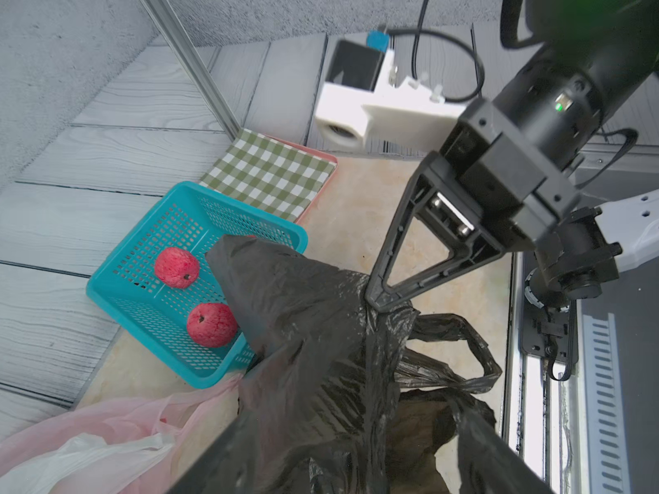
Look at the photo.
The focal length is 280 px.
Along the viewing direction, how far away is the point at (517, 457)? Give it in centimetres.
6.5 cm from the camera.
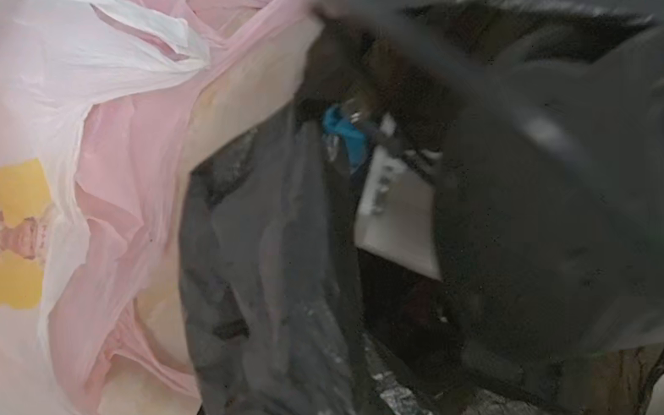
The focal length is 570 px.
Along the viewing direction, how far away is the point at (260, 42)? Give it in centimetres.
39.7 cm from the camera.
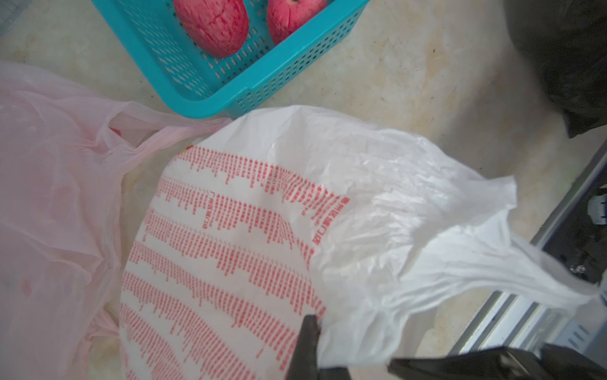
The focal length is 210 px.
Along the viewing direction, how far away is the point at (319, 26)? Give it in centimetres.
17.7 cm from the camera.
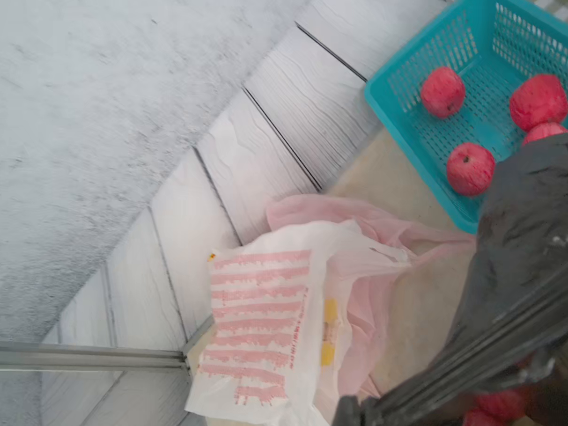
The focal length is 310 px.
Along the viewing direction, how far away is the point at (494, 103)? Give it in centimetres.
47.3 cm from the camera.
